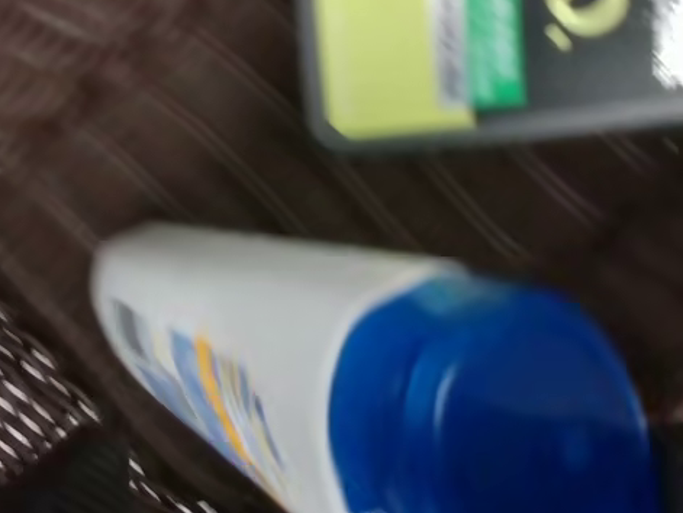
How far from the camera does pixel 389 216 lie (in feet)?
0.798

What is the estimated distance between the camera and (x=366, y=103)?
19.9 centimetres

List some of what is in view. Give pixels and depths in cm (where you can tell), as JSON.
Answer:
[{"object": "white blue-capped shampoo bottle", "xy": [234, 349]}, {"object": "dark green bottle", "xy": [522, 7], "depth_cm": 19.1}]

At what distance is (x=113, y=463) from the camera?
0.110m

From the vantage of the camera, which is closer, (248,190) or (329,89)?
(329,89)

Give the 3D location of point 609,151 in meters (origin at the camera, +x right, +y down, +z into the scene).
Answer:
(0.071, -0.028, 0.234)

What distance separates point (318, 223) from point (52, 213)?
76 millimetres

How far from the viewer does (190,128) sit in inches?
9.62

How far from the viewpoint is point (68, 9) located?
0.709ft

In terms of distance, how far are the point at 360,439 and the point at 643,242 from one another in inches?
5.72

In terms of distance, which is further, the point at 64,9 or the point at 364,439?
the point at 64,9

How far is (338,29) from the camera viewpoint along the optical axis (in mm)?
197

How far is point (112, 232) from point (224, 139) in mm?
42

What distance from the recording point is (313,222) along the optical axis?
24.6 centimetres

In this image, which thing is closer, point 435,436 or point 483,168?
point 435,436

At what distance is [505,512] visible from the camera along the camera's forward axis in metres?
0.097

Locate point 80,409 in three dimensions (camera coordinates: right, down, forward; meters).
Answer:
(-0.074, 0.043, 0.254)

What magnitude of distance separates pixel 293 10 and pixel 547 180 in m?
0.082
